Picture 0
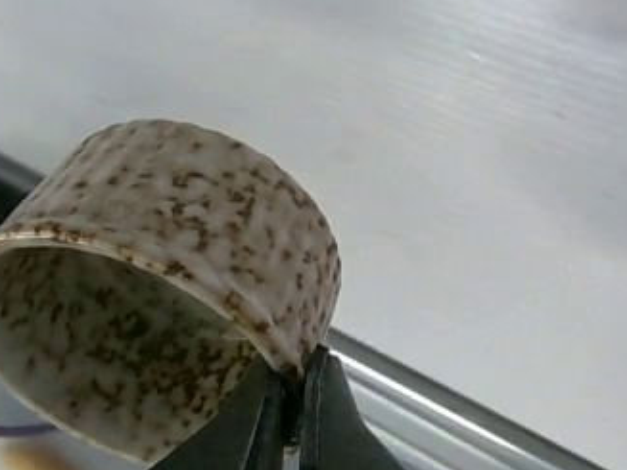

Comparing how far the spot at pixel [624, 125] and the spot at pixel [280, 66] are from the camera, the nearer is the spot at pixel [624, 125].
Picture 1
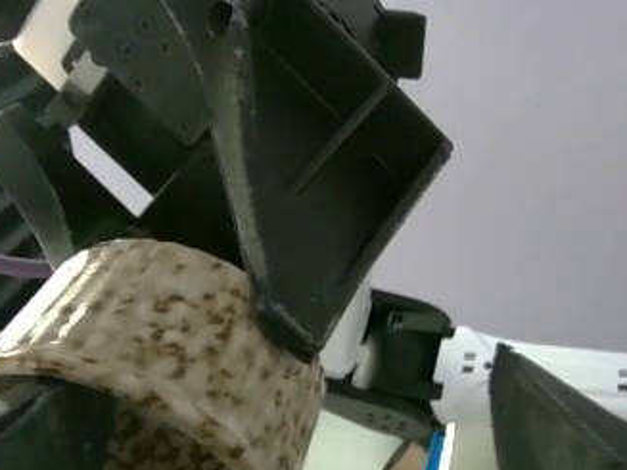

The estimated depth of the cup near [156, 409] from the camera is 4.7 inches.
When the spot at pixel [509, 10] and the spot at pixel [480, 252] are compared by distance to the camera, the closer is the spot at pixel [509, 10].
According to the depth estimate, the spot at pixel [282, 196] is 6.3 inches from the camera.
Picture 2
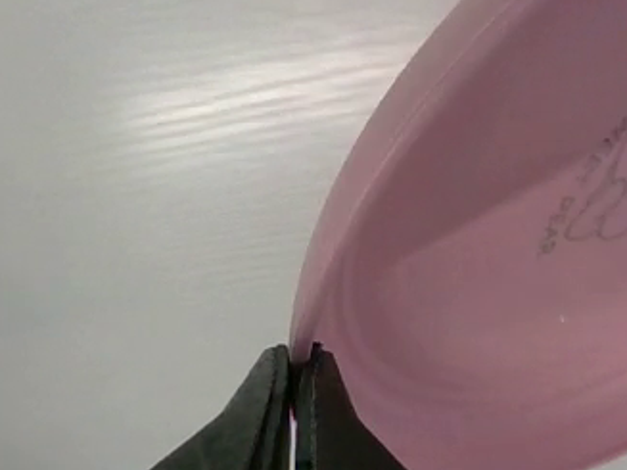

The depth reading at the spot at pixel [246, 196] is 11.1 inches.
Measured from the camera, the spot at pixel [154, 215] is 11.8 inches away.
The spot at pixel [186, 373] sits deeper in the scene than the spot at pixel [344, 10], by 4.5 inches.
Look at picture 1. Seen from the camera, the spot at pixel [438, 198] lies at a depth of 32.5 inches.
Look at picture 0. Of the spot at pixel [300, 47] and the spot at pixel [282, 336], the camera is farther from the spot at pixel [300, 47].
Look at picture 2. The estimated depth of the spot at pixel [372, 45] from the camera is 9.3 inches.
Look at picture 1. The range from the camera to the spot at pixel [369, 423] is 22.2 inches.
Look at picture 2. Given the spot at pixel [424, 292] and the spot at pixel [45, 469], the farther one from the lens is the spot at pixel [45, 469].
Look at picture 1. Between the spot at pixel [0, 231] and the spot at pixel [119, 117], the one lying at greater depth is the spot at pixel [0, 231].
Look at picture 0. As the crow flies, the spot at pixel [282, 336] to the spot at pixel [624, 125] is 6.0 inches.
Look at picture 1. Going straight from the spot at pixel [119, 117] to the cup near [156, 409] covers 5.9 inches.
